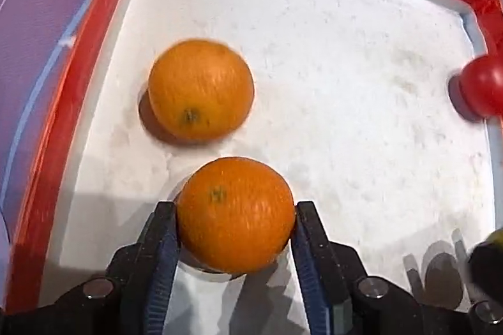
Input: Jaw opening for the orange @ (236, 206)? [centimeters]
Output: Approximately 3.4 centimeters.
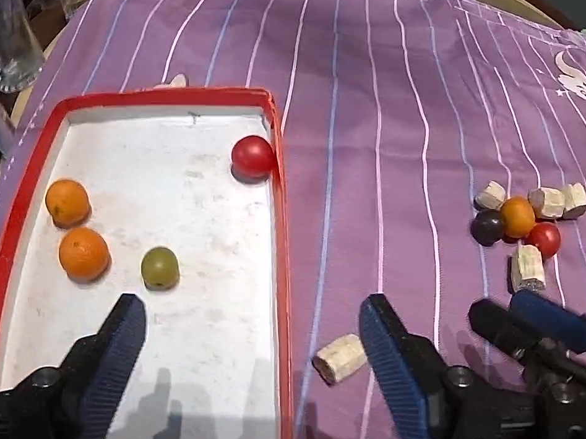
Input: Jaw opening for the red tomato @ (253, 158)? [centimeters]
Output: Approximately 3.2 centimeters.
